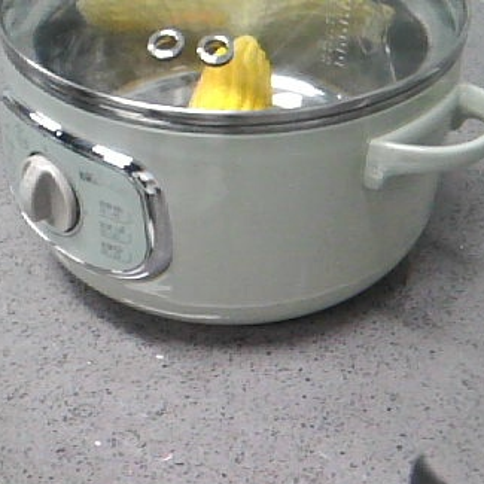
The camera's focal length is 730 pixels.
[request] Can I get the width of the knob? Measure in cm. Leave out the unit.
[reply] 3.8
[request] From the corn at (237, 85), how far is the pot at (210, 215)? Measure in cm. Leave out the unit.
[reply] 12.2
